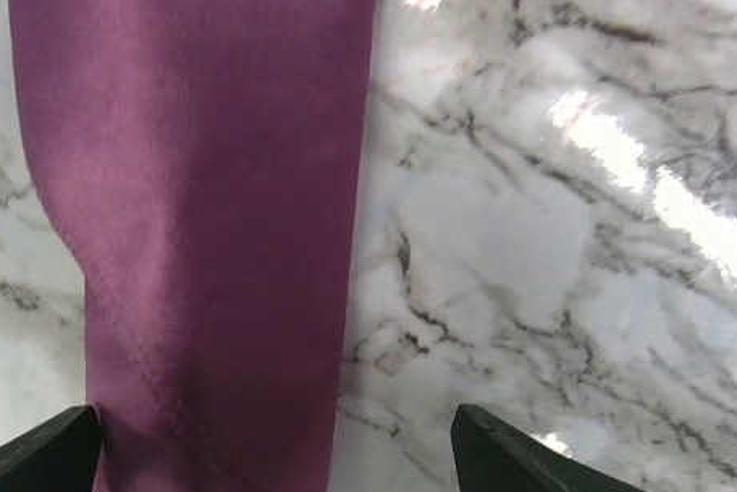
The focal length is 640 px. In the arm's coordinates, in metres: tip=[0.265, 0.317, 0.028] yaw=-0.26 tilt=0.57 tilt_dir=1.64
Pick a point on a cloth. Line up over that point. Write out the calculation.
Cloth: at (191, 76)
Spot straight below the gripper: (272, 422)
Gap right in the image ~ -0.005 m
Gap up in the image ~ 0.074 m
Image right, in the arm's axes = (cos(yaw), sin(yaw)) = (cos(-0.26), sin(-0.26)) = (0.966, -0.257)
Image up, in the arm's axes = (-sin(yaw), cos(yaw)) = (0.257, 0.966)
Move = gap right * image right + gap up * image up = -0.005 * (0.966, -0.257) + 0.074 * (0.257, 0.966) = (0.014, 0.073) m
New position = tip + move = (0.265, 0.317) + (0.014, 0.073) = (0.279, 0.390) m
Length of the move = sqrt(0.014**2 + 0.073**2) = 0.074 m
Already lined up (within 0.02 m)? 0.074 >= 0.02, so no
